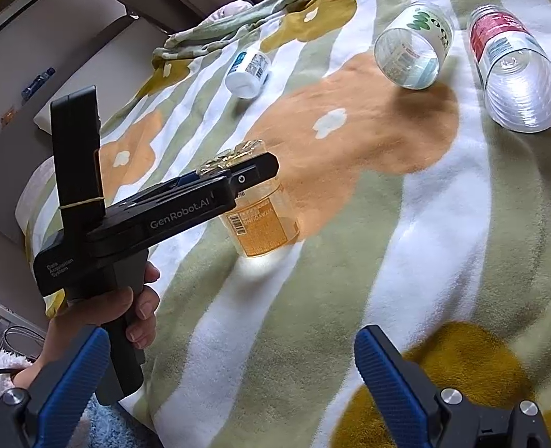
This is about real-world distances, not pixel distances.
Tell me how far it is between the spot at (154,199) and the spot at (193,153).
0.351 m.
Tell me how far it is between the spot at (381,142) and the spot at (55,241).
0.247 m.
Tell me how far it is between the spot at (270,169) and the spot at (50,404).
0.192 m.
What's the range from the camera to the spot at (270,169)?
0.221 m.
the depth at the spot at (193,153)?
0.502 m.
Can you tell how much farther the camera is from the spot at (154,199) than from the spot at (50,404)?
0.114 m.
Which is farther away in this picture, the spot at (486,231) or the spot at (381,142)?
The spot at (381,142).
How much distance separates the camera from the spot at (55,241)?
0.141 m.
